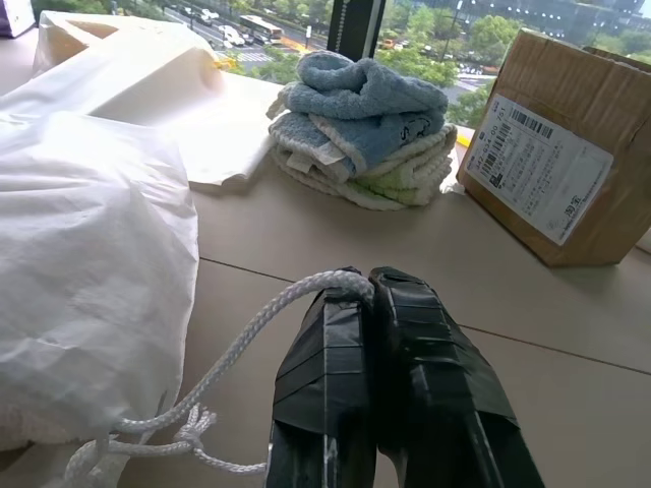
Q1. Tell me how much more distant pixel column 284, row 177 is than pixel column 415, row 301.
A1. Pixel column 284, row 177 is more remote from the camera than pixel column 415, row 301 by 27.4 centimeters.

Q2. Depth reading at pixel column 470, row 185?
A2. Pixel column 470, row 185 has a depth from the camera of 37.3 centimeters.

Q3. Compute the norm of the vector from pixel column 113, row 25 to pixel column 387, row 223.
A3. The distance from pixel column 113, row 25 to pixel column 387, row 223 is 38.2 centimeters.

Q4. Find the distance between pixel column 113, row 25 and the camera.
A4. The camera sees pixel column 113, row 25 at a depth of 44.1 centimeters.

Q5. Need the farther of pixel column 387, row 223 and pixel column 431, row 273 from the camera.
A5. Comparing pixel column 387, row 223 with pixel column 431, row 273, the object at greater depth is pixel column 387, row 223.

